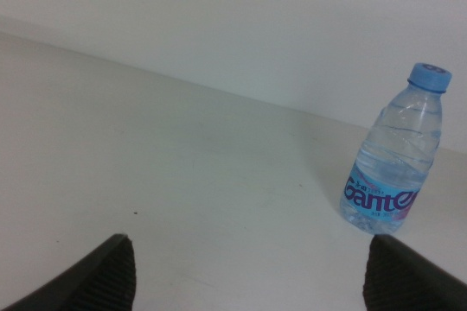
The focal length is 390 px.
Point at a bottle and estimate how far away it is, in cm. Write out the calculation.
Location: (389, 173)
Edge pixels: (360, 228), (440, 68)
Apparent size = sqrt((440 - 360)**2 + (228 - 68)**2) = 179 px
True size ~ 16.4 cm
Distance = focal length * true size / apparent size = 390 * 16.4 / 179 = 35.7 cm
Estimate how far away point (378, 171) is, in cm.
36.0
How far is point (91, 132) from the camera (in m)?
0.476
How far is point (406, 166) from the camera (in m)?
0.348
